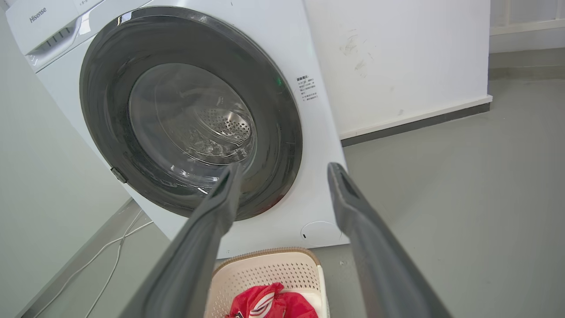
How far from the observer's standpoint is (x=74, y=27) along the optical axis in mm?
416

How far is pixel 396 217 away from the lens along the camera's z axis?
694 mm

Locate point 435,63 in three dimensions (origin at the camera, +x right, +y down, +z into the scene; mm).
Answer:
(633, -378, 878)

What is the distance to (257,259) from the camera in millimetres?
587

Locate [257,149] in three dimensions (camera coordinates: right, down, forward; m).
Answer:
(-0.051, -0.017, 0.492)

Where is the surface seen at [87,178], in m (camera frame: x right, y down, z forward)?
(-1.054, 0.122, 1.180)

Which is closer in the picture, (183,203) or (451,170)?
(183,203)

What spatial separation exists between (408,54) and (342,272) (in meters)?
0.857

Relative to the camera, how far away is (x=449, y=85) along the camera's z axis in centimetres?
91.3

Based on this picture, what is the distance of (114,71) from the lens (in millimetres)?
421

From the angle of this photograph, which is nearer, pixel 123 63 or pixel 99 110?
pixel 123 63

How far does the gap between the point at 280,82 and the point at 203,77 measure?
186 mm

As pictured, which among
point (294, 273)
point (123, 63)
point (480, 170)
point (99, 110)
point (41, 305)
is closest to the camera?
point (123, 63)

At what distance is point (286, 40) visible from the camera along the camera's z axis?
37.6 cm

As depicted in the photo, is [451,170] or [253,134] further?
[451,170]

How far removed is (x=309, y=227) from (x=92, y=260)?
1.198 m

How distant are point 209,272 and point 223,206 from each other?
0.083 feet

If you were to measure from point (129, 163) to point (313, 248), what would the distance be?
1.878 ft

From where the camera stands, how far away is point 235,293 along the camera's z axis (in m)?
0.595

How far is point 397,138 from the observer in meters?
1.034

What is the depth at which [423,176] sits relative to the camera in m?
0.790

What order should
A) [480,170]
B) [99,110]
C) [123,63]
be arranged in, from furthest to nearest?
1. [480,170]
2. [99,110]
3. [123,63]

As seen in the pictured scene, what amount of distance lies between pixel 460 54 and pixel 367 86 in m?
0.365
